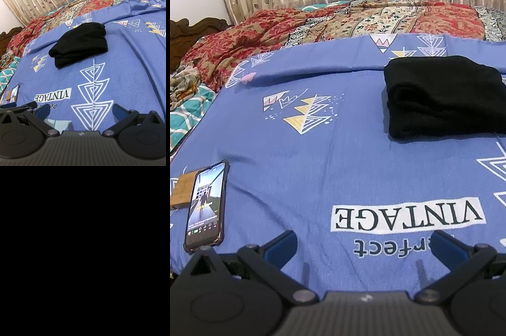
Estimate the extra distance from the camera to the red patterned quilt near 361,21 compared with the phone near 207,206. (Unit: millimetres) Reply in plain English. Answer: The red patterned quilt near 361,21 sits 301 millimeters further back.
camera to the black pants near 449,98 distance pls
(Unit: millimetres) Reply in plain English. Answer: Roughly 248 millimeters.
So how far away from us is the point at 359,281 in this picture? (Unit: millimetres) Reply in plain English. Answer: Close to 165 millimeters.
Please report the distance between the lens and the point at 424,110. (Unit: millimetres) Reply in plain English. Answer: 261 millimeters, roughly.
